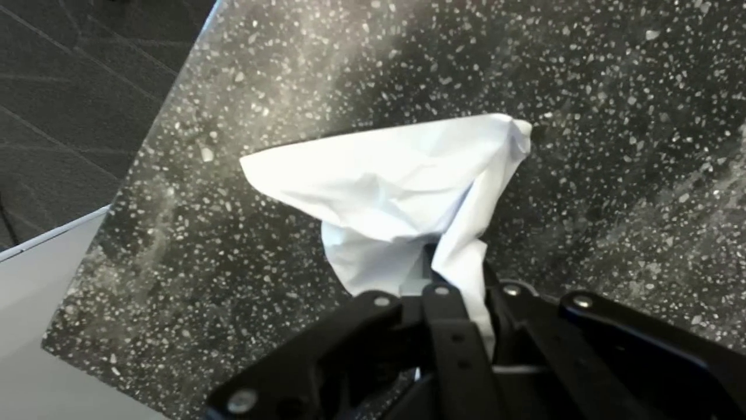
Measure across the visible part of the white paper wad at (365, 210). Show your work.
Actual size ≈ 9.1 cm
Edges: (256, 190), (483, 232)
Apparent size = √((483 - 256)² + (232 - 190)²) = 231 px
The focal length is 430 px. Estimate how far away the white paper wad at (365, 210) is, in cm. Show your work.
Depth = focal length × actual size / apparent size = 430 × 9.1 / 231 = 16.9 cm
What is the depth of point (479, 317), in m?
0.131
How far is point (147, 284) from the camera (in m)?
0.190
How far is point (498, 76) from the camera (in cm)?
15.9
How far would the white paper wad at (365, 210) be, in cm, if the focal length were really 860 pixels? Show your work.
Depth = focal length × actual size / apparent size = 860 × 9.1 / 231 = 33.9 cm
